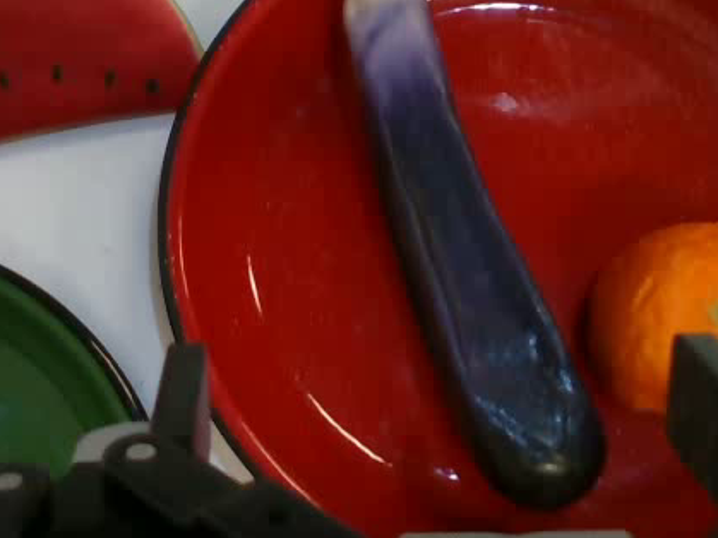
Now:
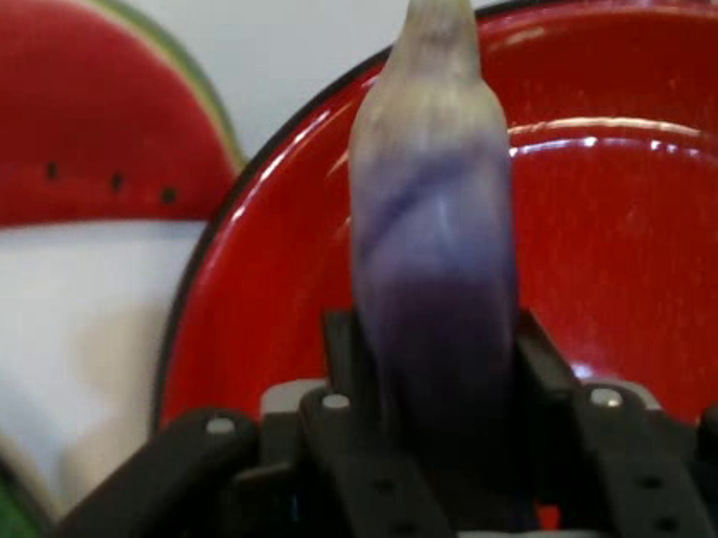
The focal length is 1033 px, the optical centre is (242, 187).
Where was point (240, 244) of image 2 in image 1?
[213, 101]
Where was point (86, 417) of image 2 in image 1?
[103, 269]
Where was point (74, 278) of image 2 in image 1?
[81, 165]
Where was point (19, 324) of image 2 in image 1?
[40, 206]
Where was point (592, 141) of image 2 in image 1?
[464, 10]
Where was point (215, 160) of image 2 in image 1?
[184, 50]
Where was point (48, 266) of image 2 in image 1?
[59, 159]
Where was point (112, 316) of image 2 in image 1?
[115, 190]
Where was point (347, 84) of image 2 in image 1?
out of view
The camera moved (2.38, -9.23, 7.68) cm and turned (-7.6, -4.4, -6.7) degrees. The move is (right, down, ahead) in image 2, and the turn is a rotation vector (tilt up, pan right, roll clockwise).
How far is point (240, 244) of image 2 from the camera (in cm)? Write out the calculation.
Match in image 1: (213, 101)
Lens distortion: small
With the camera's turn undone = (213, 101) rotated by (7.6, 4.4, 6.7) degrees = (311, -37)
Shift in y = -37 - 244 = -281 px
Pixels from centre = -37 - 187 = -224 px
Depth = (focal length * move down - pixels from centre * move ahead) / shift = (1033 * (-9.23) - (-224) * 7.68) / (-281) = (-9534.59 - (-1720.32)) / (-281) = -7814.27 / (-281) = 27.8 cm
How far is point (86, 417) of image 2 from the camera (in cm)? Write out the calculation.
Match in image 1: (103, 269)
Lens distortion: small
With the camera's turn undone = (103, 269) rotated by (7.6, 4.4, 6.7) degrees = (183, 120)
Shift in y = 120 - 417 = -297 px
Pixels from centre = 120 - 187 = -67 px
Depth = (focal length * move down - pixels from centre * move ahead) / shift = (1033 * (-9.23) - (-67) * 7.68) / (-297) = (-9534.59 - (-514.56)) / (-297) = -9020.03 / (-297) = 30.4 cm
